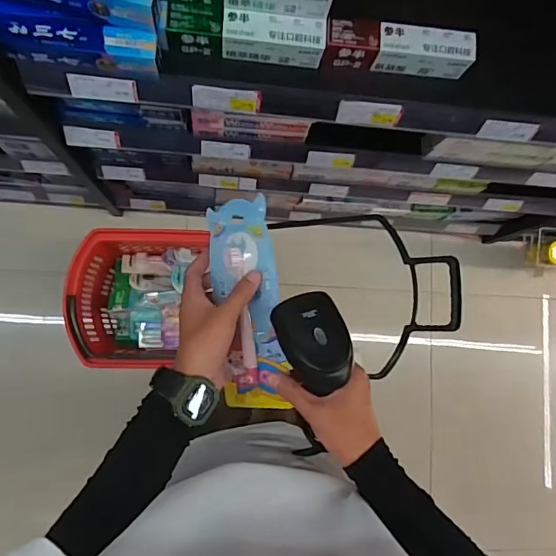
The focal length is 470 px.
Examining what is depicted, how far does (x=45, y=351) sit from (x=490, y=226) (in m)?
1.55

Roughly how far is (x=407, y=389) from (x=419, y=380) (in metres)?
0.05

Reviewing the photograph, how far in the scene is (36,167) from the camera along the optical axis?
3.474 ft

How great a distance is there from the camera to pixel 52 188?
127.1 cm

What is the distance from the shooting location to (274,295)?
0.47 meters

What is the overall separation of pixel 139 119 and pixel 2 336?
1129 mm

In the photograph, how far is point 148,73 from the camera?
0.67m

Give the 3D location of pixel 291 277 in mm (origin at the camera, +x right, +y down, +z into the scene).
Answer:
(47, -1, 1698)

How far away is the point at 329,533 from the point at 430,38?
0.66m

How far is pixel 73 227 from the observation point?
217.2 cm

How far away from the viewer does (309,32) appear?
26.45 inches

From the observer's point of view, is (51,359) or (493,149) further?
(51,359)

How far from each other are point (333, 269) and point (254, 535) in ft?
4.39

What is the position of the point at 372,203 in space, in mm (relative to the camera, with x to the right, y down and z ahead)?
(253, -201, 1253)

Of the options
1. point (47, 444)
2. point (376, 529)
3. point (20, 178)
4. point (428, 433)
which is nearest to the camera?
point (376, 529)

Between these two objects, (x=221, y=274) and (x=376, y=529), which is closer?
(x=376, y=529)

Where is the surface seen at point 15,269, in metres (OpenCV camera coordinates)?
(-1.157, -0.036, 2.062)

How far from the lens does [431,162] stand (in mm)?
927

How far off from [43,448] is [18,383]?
25.1cm

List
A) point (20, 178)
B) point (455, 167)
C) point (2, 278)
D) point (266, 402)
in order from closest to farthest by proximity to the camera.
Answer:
point (266, 402)
point (455, 167)
point (20, 178)
point (2, 278)

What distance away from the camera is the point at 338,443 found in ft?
1.41

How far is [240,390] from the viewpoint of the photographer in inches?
19.73

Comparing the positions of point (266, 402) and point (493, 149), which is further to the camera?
point (493, 149)
